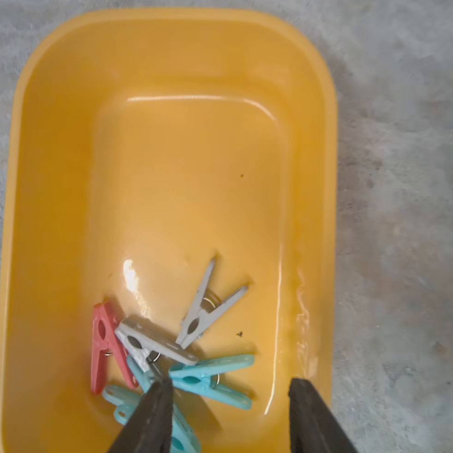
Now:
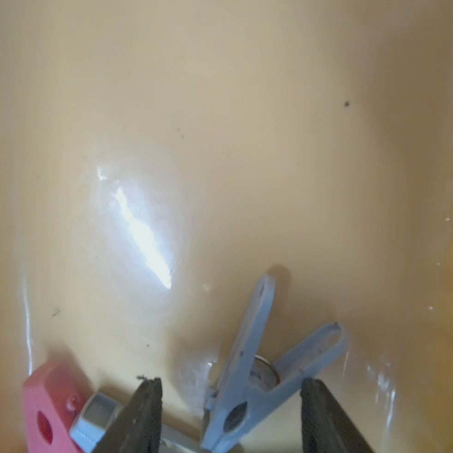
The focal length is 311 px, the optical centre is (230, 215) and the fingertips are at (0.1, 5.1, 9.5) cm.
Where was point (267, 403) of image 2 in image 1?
[210, 319]
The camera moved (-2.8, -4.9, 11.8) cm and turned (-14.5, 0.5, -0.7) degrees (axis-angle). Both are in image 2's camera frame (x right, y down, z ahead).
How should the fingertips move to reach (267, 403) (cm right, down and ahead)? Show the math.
In image 1: (210, 319)
Lens distortion: small
Corrected for the turn = (210, 319) rotated by (14.5, -0.5, 0.7) degrees = (208, 236)
Disparity in y = 236 - 403 = -167 px
Pixels from centre = 236 - 215 = 21 px
Depth = (focal length * move down - pixels from centre * move ahead) / disparity = (311 * (-4.9) - 21 * 11.8) / (-167) = (-1523.9 - 247.8) / (-167) = -1771.7 / (-167) = 10.6 cm
Right of the camera: about 1.3 cm
Down from the camera: about 6.0 cm
Offset = (right, down, depth) - fingertips = (1.3, 6.0, 10.6) - (0.1, 5.1, 9.5) = (1.2, 0.9, 1.1) cm
Between the fingers? maybe
